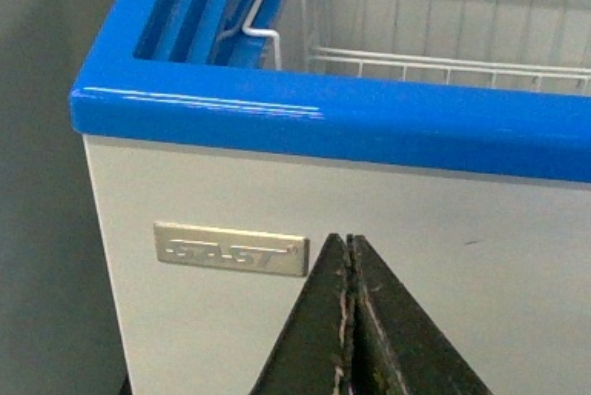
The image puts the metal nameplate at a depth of 0.29 m.
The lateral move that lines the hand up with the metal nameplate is 0.02 m left.
